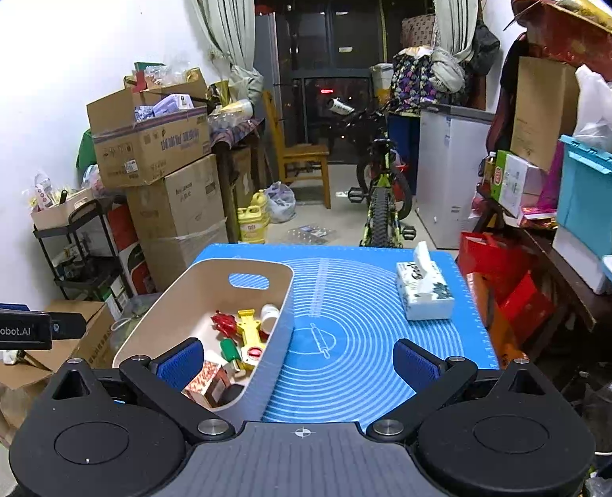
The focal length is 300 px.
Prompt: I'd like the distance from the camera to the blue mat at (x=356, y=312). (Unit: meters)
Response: Roughly 0.569m.

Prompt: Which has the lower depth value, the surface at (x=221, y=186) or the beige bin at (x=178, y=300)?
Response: The nearer one is the beige bin at (x=178, y=300).

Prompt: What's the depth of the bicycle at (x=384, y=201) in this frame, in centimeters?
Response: I'd estimate 104.4cm.

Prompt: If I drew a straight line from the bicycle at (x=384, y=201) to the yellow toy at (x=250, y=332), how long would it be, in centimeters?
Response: ~74.8cm

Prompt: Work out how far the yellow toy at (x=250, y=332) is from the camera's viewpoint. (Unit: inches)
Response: It's roughly 18.9in from the lens.

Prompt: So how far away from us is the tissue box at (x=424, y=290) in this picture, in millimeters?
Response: The camera is 501mm from the tissue box at (x=424, y=290).

